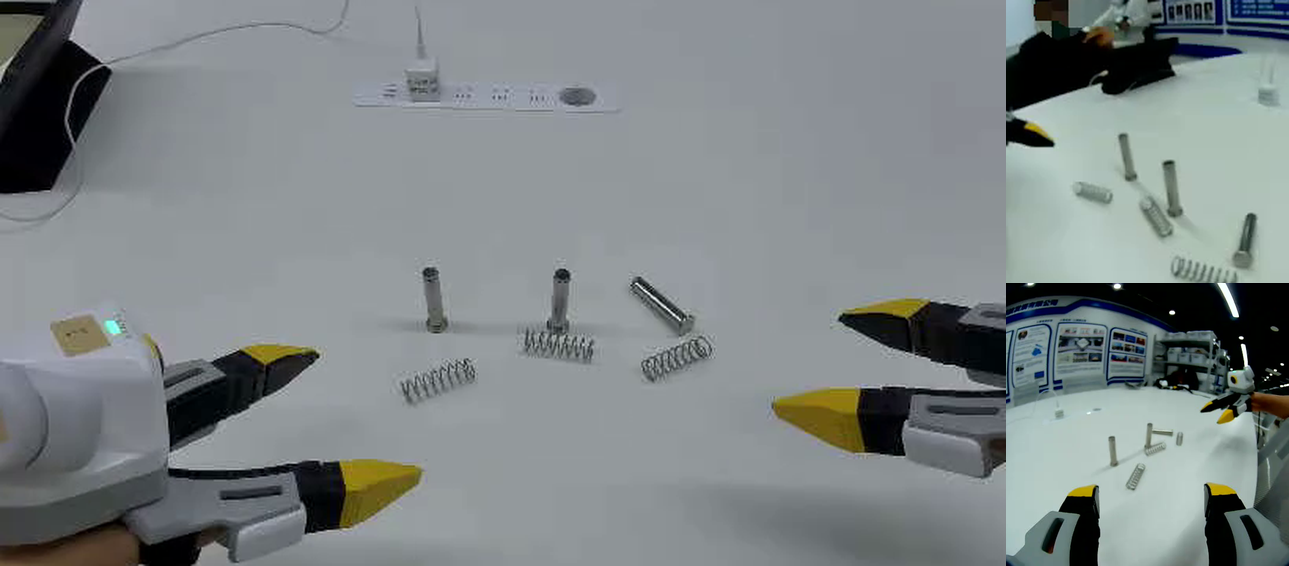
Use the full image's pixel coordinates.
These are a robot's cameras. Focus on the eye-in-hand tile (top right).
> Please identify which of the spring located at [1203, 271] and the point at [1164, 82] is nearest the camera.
spring located at [1203, 271]
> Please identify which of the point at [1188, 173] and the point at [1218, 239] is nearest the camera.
point at [1218, 239]
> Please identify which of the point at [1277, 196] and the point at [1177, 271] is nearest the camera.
point at [1177, 271]
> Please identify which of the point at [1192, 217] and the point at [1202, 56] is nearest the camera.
point at [1192, 217]
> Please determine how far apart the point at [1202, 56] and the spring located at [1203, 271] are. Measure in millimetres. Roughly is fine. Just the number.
3397
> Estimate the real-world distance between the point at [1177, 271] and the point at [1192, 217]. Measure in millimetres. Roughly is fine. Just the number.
69
